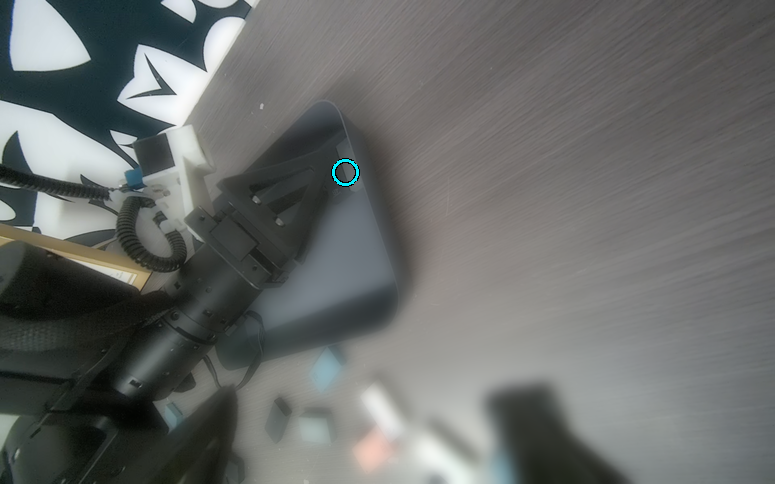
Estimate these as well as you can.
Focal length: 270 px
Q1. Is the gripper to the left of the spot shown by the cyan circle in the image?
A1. No

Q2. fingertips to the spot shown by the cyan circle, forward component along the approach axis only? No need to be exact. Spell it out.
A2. Twenty centimetres

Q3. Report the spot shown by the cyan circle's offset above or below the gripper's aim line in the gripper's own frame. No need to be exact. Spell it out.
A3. Up: three centimetres

